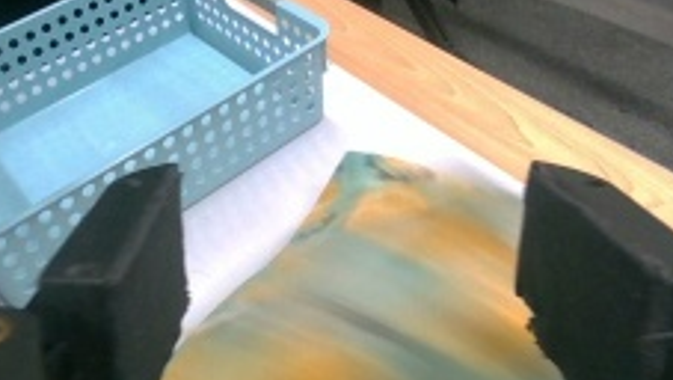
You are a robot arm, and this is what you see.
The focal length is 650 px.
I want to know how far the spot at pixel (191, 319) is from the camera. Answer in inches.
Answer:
15.9 inches
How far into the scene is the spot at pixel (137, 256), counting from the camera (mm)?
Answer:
74 millimeters
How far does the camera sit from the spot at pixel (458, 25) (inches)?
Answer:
66.4 inches
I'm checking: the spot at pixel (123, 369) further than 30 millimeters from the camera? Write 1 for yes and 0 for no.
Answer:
1
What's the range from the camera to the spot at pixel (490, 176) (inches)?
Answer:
18.1 inches
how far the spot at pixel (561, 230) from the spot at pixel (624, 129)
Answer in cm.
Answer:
143.1 centimeters
